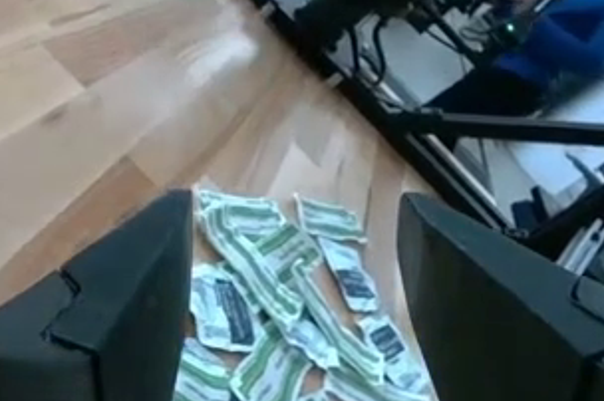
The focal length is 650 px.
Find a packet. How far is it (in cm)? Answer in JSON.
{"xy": [356, 284], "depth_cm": 45.5}
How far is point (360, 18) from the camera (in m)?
0.713
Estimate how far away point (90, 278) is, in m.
0.072
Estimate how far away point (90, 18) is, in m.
0.444
